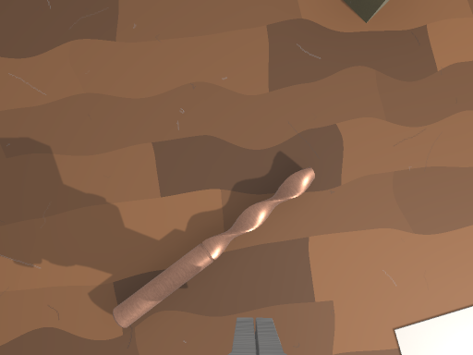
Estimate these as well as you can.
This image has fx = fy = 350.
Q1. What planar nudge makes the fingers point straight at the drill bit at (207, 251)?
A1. left 0.020 meters; up 0.025 meters

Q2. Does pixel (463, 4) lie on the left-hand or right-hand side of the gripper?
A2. right

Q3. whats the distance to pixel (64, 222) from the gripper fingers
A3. approximately 0.102 meters

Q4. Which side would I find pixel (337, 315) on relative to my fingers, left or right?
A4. right

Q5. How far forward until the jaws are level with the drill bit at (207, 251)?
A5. approximately 0.024 meters

